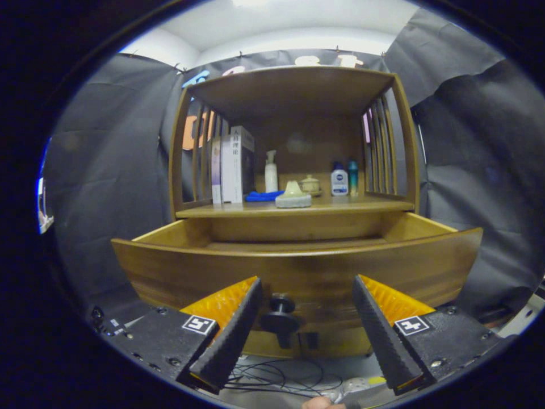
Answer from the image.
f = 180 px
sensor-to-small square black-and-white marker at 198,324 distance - 6.7 cm
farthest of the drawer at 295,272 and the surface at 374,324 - The drawer at 295,272
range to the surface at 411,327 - 4.5 cm
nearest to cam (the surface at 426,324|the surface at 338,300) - The surface at 426,324
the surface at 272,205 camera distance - 42.9 cm
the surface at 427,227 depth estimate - 21.7 cm
